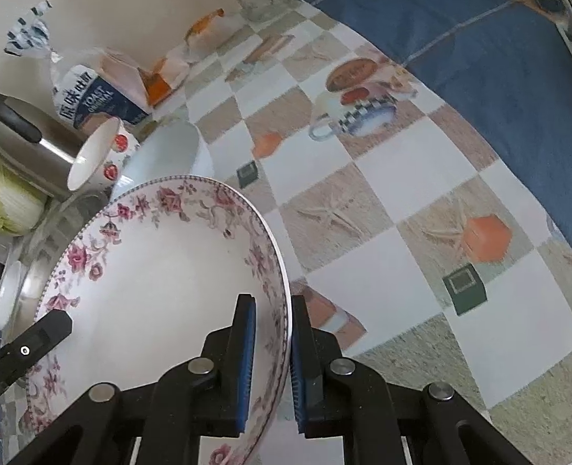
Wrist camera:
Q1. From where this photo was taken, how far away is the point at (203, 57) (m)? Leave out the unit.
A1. 0.445

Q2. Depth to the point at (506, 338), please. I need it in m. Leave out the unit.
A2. 0.135

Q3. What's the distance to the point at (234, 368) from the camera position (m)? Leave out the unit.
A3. 0.080

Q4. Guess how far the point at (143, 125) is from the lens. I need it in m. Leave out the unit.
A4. 0.443

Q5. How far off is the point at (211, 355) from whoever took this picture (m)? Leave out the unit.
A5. 0.088

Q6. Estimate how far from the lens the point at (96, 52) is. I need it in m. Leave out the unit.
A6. 0.371

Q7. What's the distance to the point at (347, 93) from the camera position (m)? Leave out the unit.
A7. 0.262

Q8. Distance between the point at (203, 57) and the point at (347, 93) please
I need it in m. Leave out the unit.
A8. 0.303

